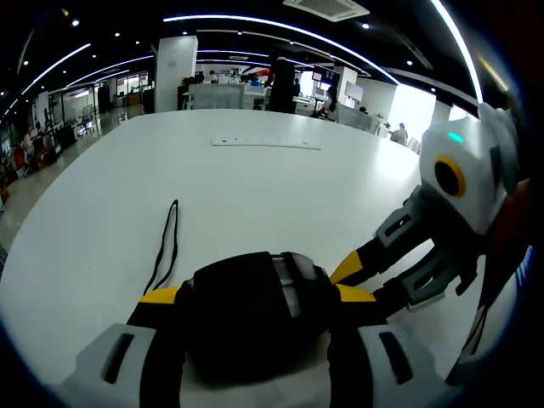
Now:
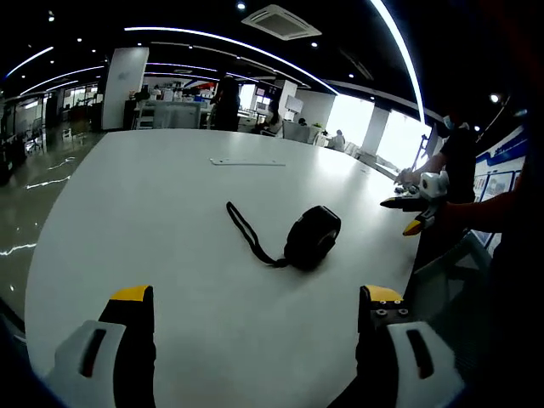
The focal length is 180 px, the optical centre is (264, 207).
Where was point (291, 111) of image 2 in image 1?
[351, 99]
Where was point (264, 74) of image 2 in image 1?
[322, 60]
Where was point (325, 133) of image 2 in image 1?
[388, 126]
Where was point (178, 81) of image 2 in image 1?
[235, 67]
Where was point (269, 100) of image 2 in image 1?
[327, 86]
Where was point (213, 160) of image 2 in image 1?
[215, 139]
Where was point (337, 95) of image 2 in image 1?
[397, 85]
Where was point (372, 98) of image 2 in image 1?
[433, 90]
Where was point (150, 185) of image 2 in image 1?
[116, 173]
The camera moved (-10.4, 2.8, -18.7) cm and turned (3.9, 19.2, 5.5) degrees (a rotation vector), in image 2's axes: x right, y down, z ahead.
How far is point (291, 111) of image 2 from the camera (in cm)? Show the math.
Same point in image 1: (351, 99)
Lens distortion: too large to triangulate
Depth ≈ 427.0 cm
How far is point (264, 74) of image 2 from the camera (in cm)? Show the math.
Same point in image 1: (322, 60)
Lens distortion: too large to triangulate
Depth ≈ 602.9 cm
